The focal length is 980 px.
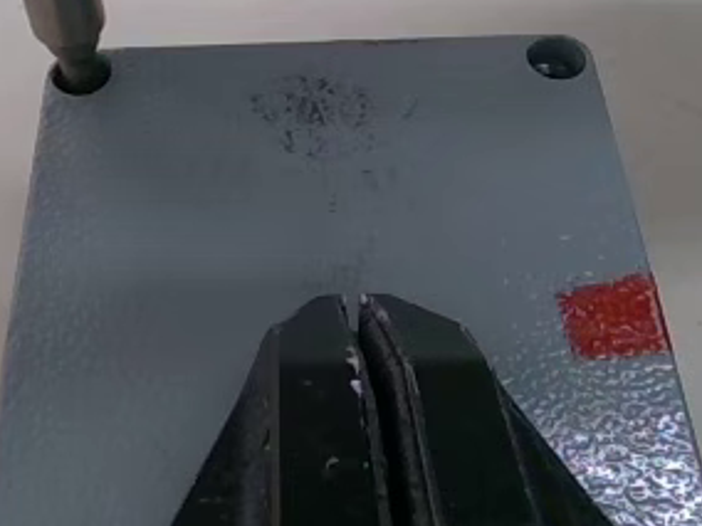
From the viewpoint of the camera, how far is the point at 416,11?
20.8 cm

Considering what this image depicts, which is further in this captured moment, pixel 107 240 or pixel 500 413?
pixel 107 240

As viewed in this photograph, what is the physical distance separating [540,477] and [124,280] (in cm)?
5.5

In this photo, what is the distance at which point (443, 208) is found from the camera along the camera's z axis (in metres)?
0.115

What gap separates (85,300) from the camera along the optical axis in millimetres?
106

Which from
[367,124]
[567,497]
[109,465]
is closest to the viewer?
[567,497]

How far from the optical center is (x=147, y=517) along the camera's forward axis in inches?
3.65

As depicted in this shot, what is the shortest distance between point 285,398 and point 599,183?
2.25 inches

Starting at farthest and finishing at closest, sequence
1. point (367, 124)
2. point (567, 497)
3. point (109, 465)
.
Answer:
point (367, 124) > point (109, 465) > point (567, 497)

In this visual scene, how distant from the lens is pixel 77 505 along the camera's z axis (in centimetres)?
9.4

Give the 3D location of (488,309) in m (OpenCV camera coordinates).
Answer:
(0.015, 0.005, 0.108)

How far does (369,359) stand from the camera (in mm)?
94

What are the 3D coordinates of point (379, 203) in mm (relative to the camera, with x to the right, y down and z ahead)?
(3, -7, 115)

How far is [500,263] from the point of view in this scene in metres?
0.111

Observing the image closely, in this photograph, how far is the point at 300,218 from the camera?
11.3cm

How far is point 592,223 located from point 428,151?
0.82 inches

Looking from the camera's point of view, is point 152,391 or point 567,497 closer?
point 567,497

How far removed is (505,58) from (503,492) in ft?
0.242

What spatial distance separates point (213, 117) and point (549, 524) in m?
0.071

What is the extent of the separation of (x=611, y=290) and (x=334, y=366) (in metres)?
0.041

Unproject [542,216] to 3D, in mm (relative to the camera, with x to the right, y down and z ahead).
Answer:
(22, -5, 115)

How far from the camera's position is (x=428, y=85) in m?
0.125
